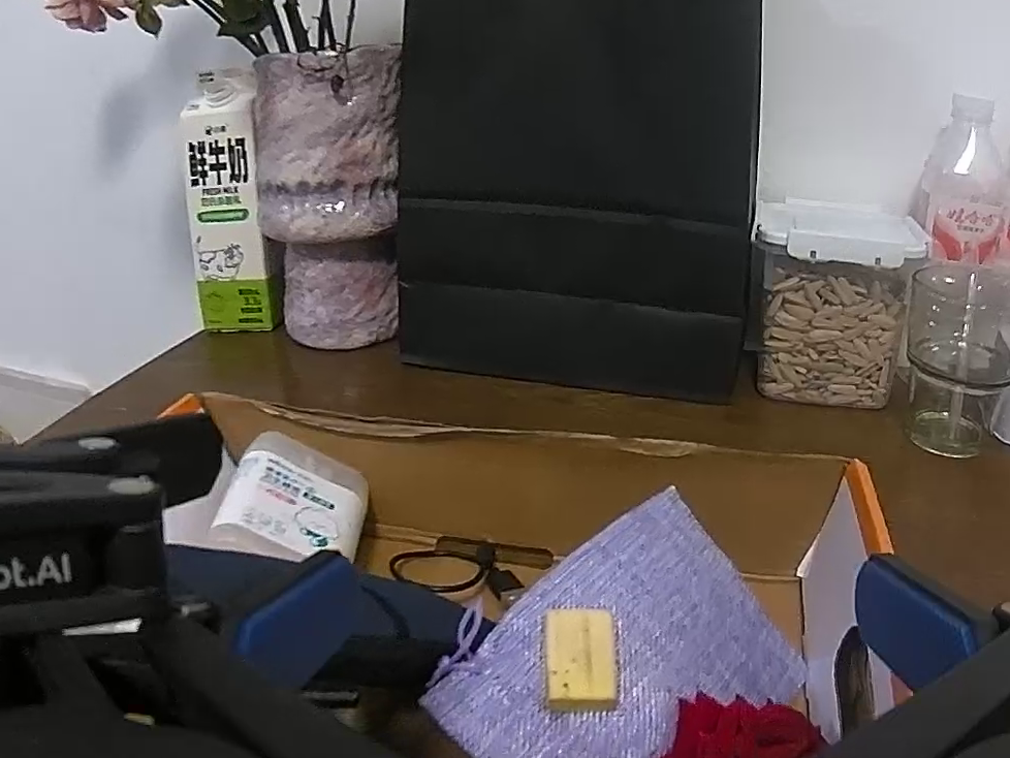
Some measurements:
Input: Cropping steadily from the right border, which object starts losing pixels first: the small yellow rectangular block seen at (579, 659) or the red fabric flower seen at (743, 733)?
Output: the red fabric flower
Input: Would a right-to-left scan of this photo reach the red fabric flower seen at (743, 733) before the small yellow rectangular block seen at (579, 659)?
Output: yes
